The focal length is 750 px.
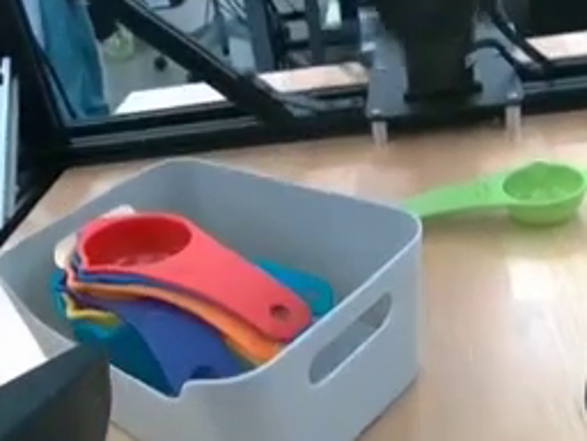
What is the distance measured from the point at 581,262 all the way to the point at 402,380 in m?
0.146

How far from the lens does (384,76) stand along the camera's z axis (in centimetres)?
67.6

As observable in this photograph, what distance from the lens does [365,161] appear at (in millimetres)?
599

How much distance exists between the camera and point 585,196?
49.5cm

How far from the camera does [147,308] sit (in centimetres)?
33.9

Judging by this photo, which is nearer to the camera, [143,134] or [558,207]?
[558,207]

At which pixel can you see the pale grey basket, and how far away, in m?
(251, 398), 0.278 m

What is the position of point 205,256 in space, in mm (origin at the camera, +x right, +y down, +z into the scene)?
(-42, 17, 355)

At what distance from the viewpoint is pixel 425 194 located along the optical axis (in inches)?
20.13

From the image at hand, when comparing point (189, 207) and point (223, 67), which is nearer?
point (189, 207)

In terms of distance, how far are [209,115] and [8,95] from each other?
0.574ft

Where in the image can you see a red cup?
(161, 246)

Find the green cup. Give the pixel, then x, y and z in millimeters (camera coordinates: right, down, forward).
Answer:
(523, 198), at (145, -13, 471)

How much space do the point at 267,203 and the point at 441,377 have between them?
0.134 m

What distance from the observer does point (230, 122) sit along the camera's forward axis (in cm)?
66.8

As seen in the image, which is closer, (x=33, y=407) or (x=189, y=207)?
(x=33, y=407)

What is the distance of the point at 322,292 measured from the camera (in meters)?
0.377

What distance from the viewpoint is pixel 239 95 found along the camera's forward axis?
645mm

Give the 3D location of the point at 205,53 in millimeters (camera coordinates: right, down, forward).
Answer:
(-74, -139, 633)

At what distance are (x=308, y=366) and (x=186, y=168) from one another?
7.70 inches
